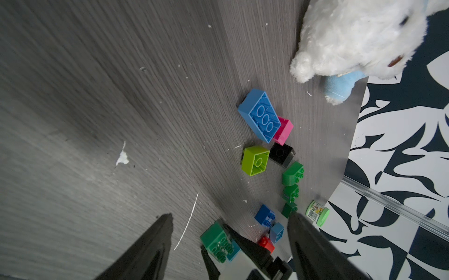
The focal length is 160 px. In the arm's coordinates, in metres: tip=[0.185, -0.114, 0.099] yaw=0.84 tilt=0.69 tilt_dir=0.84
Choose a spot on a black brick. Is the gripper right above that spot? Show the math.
Black brick: pixel (282, 154)
Going straight down, the gripper lands at: (172, 157)
Offset right in the image ~ 0.163 m
Offset up in the image ~ -0.054 m
Image right, in the arm's axes = (cos(yaw), sin(yaw)) = (cos(0.84), sin(0.84)) = (0.667, 0.745)
Image up, in the arm's axes = (-sin(yaw), cos(yaw)) = (-0.745, 0.667)
Move = offset right * image right + offset up * image up = 0.163 * (0.667, 0.745) + (-0.054) * (-0.745, 0.667) = (0.149, 0.085) m
Goal = tip + move = (0.185, -0.114) + (0.149, 0.085) = (0.334, -0.029) m
Distance to move = sqrt(0.149**2 + 0.085**2) = 0.172 m
Lined up (within 0.02 m)? 0.172 >= 0.02, so no
